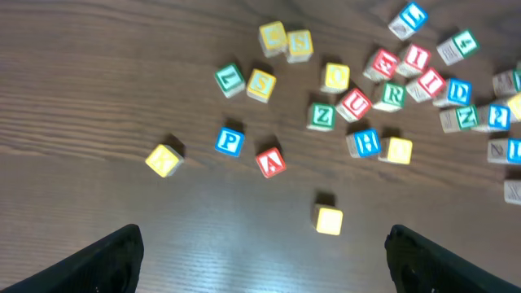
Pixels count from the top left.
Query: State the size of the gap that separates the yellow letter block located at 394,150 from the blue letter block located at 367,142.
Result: 0.5in
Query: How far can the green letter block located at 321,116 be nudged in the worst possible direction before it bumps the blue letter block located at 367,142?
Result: 1.1in
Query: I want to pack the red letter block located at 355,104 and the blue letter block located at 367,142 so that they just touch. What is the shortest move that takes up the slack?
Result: 0.6in
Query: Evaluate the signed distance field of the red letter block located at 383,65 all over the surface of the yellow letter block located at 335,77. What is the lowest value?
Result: 1.2in
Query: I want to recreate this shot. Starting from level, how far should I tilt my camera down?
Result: 87°
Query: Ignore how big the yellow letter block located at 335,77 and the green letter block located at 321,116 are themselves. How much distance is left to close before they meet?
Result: 0.9in
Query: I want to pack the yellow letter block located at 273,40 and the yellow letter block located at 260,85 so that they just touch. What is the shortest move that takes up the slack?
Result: 1.2in
